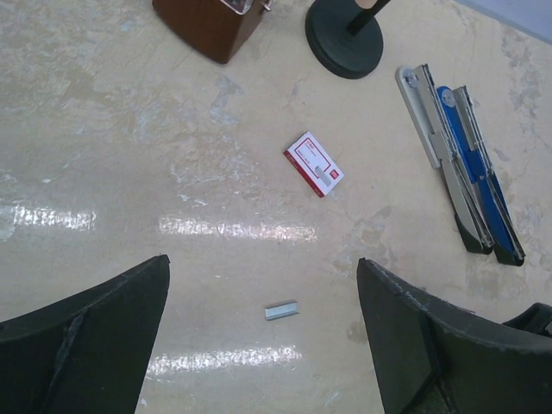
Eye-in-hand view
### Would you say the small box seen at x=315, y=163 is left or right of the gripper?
right

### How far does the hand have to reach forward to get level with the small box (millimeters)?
214 millimeters

